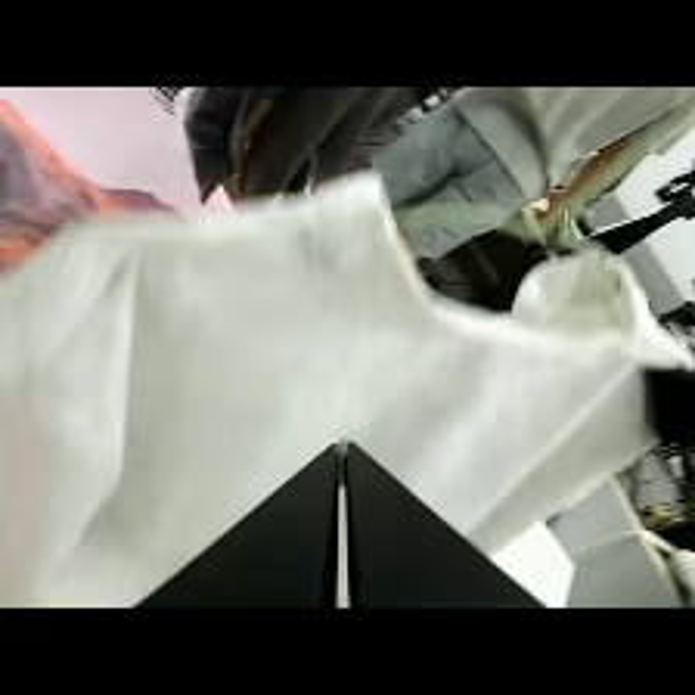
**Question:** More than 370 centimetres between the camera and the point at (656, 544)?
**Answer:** No

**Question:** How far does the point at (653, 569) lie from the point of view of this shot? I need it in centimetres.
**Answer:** 148.5 centimetres

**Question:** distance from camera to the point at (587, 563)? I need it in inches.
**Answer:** 56.1 inches

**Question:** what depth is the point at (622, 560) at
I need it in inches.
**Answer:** 57.8 inches

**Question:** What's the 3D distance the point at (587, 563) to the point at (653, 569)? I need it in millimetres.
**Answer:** 165 millimetres

